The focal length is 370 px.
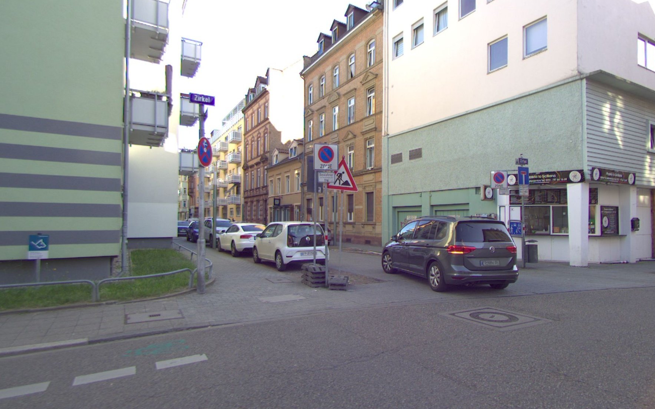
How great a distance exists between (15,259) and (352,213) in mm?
19076

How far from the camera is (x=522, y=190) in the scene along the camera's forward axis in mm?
12093

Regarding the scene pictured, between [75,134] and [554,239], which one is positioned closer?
[75,134]

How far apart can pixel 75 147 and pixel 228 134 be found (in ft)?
149

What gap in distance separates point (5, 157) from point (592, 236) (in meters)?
17.7

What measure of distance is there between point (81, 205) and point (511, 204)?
14478mm

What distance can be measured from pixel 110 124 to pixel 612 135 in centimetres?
1605

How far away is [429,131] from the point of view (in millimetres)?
18683

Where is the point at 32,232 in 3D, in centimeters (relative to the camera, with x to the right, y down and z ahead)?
(-602, 55, 771)

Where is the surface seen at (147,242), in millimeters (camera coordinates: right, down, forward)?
(-8352, 1683, 17292)

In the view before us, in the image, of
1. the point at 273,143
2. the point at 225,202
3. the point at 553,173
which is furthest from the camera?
the point at 225,202

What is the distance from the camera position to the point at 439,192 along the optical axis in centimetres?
1799

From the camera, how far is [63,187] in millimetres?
7983

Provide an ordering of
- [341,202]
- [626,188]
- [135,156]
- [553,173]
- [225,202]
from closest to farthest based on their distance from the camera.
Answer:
[553,173]
[626,188]
[135,156]
[341,202]
[225,202]

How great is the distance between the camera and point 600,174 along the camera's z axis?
1264cm

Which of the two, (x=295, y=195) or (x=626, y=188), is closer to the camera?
(x=626, y=188)

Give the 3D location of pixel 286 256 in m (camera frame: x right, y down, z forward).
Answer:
(-1.20, 1.49, 10.87)

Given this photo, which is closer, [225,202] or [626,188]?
[626,188]

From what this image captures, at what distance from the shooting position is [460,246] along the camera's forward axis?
7.00 m

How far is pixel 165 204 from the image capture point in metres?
17.5

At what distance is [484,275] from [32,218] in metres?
9.21

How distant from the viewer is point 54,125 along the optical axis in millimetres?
7930

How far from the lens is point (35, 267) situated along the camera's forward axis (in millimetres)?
7260
